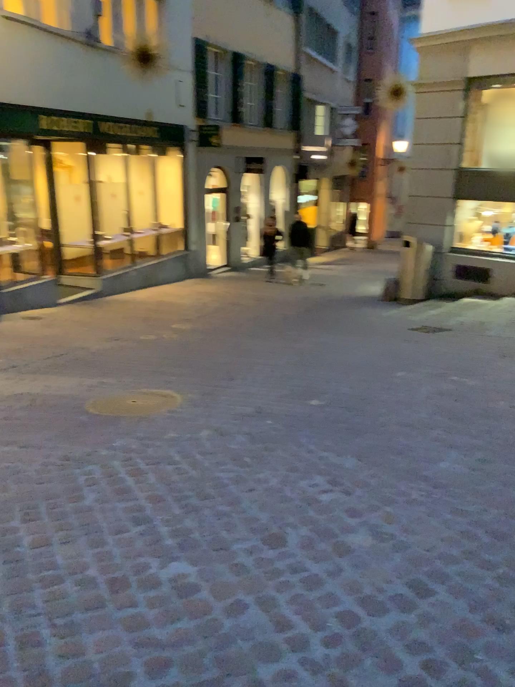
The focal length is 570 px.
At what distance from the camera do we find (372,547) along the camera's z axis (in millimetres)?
2262

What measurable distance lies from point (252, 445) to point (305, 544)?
1.04m

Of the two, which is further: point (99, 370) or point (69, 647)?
point (99, 370)

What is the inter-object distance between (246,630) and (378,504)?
101 centimetres

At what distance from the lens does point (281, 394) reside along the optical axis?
165 inches

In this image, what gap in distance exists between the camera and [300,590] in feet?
6.55

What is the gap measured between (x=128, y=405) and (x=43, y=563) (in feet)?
6.30

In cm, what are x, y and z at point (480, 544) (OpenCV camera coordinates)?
(90, 84, 229)

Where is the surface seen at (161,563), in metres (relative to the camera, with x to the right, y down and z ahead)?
(-0.36, 0.86, 2.15)

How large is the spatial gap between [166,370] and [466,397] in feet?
8.05

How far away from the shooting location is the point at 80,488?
2.72 meters

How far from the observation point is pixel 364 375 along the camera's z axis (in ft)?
15.5

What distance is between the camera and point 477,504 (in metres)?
2.61

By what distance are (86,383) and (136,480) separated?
77.6 inches

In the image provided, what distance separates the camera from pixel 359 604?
6.34 feet

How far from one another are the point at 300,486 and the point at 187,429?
3.24ft

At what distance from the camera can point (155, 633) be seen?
1.79 meters

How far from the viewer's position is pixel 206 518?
2.48 metres

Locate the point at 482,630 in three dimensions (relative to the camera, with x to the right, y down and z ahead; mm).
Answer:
(726, 944, 1822)
